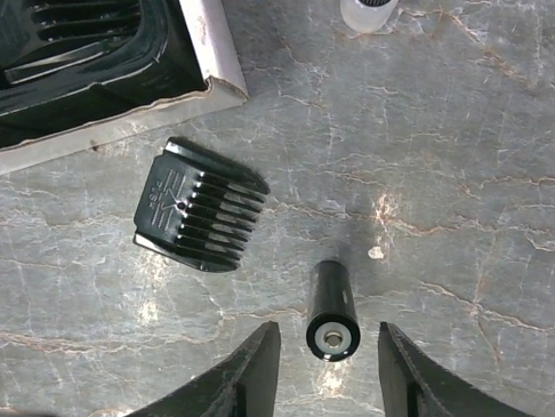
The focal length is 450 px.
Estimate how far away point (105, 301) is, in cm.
21.1
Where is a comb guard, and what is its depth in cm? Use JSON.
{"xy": [198, 205], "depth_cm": 18.7}
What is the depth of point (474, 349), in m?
0.223
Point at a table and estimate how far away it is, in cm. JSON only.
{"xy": [541, 167], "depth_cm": 20.0}
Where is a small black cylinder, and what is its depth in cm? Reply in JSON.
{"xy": [331, 311], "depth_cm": 14.8}
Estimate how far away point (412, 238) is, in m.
0.207
